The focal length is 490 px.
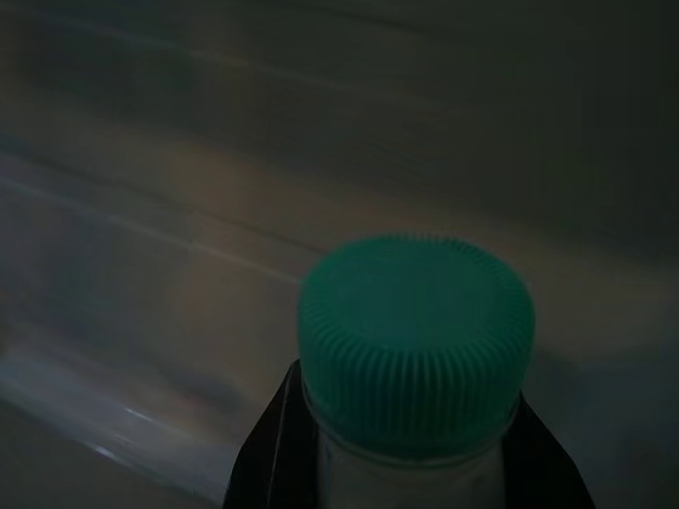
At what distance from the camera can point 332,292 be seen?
0.070m

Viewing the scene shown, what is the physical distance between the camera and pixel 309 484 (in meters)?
0.064

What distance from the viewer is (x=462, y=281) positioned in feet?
0.225

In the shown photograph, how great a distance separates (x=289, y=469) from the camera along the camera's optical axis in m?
0.065

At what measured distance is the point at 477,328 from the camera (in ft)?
0.219

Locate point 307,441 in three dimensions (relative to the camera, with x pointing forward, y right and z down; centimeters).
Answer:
(6.7, -0.4, 2.6)

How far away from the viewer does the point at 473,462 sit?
0.222 feet

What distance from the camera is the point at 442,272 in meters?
0.070

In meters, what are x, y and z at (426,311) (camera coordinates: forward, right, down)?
(0.066, 0.012, 0.008)

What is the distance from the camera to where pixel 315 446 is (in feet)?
0.221

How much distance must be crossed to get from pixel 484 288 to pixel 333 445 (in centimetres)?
3.0

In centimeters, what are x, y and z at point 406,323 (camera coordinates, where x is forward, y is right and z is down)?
(6.5, 0.9, 0.9)

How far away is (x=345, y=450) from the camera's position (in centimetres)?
6.8
